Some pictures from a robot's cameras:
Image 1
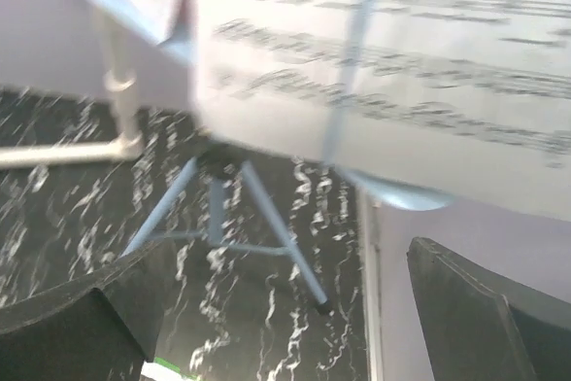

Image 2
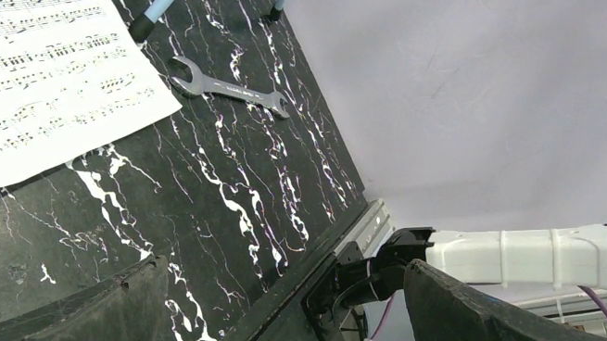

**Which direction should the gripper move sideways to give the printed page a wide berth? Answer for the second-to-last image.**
left

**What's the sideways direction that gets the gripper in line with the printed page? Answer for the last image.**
left

